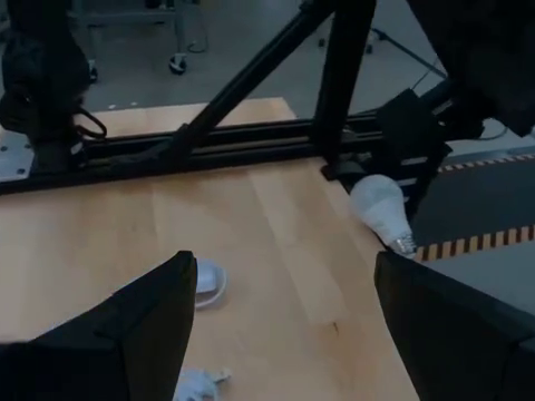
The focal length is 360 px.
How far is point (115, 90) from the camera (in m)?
2.353
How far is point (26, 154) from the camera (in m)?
0.464
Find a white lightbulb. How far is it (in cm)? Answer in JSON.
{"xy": [381, 206], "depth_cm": 40.7}
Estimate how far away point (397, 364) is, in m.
0.310
